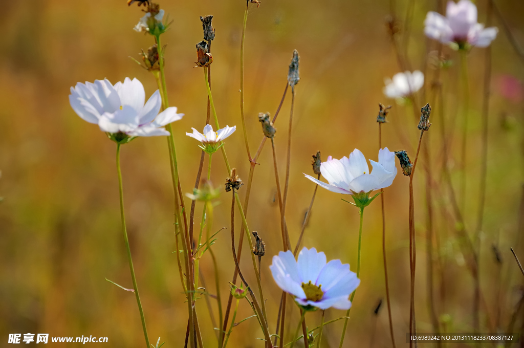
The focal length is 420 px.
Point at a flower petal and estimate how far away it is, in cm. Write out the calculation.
Location: (327, 186)
Edges: (302, 173), (350, 194)
Size in pixels = √((350 - 302)² + (194 - 173)²) = 52 px
Physical size ≈ 3.1 cm
Depth = focal length · physical size / size in pixels = 420 · 3.1 / 52 = 25.0 cm
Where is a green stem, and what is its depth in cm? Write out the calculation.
Location: (237, 200)
Edges: (205, 70), (268, 334)
Size in pixels = √((268 - 205)² + (334 - 70)²) = 271 px
Physical size ≈ 15.0 cm
Depth = focal length · physical size / size in pixels = 420 · 15.0 / 271 = 23.2 cm
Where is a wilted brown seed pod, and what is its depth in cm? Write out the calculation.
Location: (293, 70)
Edges: (291, 88), (296, 49)
Size in pixels = √((296 - 291)² + (88 - 49)²) = 39 px
Physical size ≈ 2.7 cm
Depth = focal length · physical size / size in pixels = 420 · 2.7 / 39 = 29.1 cm
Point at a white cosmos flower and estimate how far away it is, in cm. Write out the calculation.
Location: (122, 108)
Edges: (69, 95), (180, 118)
Size in pixels = √((180 - 69)² + (118 - 95)²) = 113 px
Physical size ≈ 6.3 cm
Depth = focal length · physical size / size in pixels = 420 · 6.3 / 113 = 23.4 cm
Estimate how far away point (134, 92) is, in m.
0.24
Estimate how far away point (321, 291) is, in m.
0.23
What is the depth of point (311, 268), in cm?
24.2
